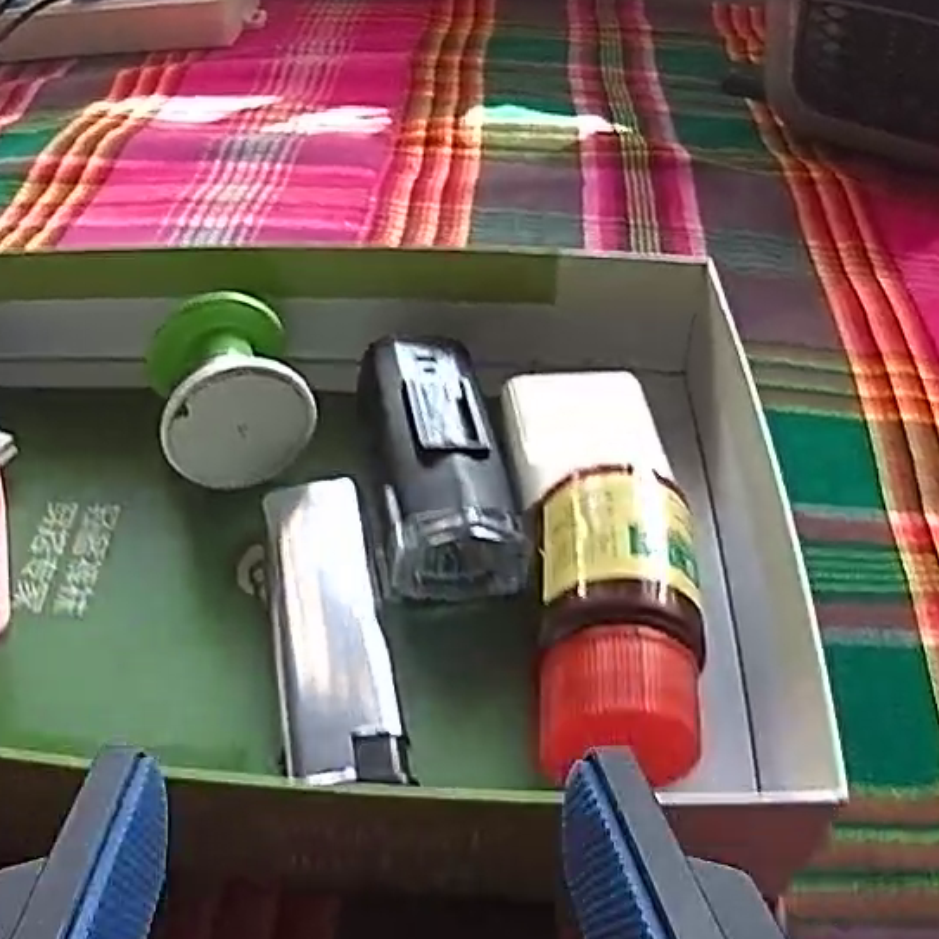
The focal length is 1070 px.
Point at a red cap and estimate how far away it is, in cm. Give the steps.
Pixel: (616, 678)
Opposite edges: (538, 704), (697, 704)
Size in the image = 697 - 538 = 159 px
Real size ≈ 2.6 cm
Depth = focal length * real size / size in the image = 1070 * 2.6 / 159 = 17.5 cm
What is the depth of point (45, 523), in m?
0.23
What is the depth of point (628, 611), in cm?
17.3
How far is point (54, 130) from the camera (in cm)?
38.7
